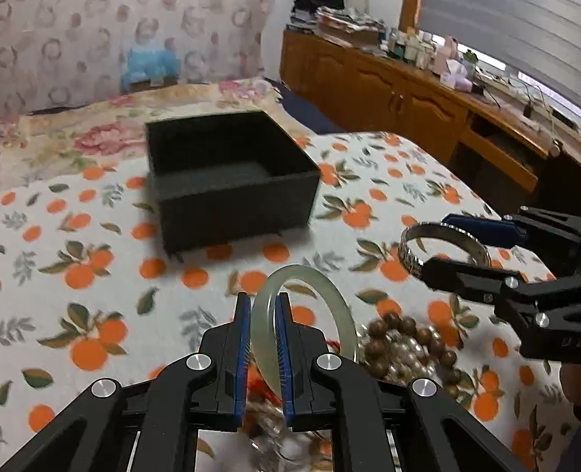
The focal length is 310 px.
Input: How far apart are the spot at x=407, y=45 and the bed near x=13, y=266 in real space, point to point in cm? Reply in plain English.
Output: Roughly 200.6 centimetres in a straight line.
Input: How far apart are the spot at x=123, y=191 and the spot at x=285, y=83 in real space, point to point in cm? Reply in plain English.
Output: Roughly 220.2 centimetres in a straight line.
Input: How far apart are the spot at x=319, y=97 and the spot at x=486, y=129 in real space, point to point in cm? Reply in plain English.
Output: Roughly 111.7 centimetres in a straight line.
Input: How far apart are the spot at x=53, y=57 and the spot at x=496, y=119 in real space, point to point in cm? Reply in plain English.
Output: Roughly 234.7 centimetres in a straight line.
Input: Which of the bed near x=13, y=266 and the spot at x=486, y=129 is the camera farther from? Reply in plain English.
Output: The spot at x=486, y=129 lies farther out.
